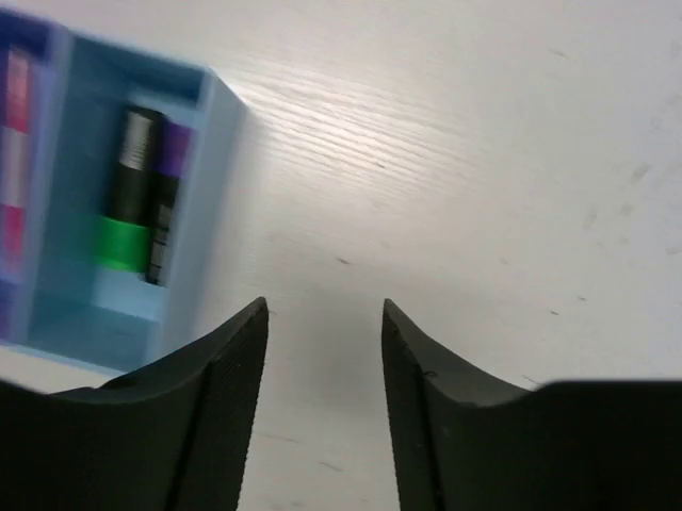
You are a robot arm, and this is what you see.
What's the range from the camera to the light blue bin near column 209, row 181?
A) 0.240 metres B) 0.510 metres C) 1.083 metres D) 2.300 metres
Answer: A) 0.240 metres
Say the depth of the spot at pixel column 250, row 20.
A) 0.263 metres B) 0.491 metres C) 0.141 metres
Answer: A) 0.263 metres
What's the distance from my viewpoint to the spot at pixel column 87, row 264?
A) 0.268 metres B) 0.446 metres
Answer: A) 0.268 metres
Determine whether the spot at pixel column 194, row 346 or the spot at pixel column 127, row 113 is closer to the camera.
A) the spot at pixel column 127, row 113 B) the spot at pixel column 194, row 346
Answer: B) the spot at pixel column 194, row 346
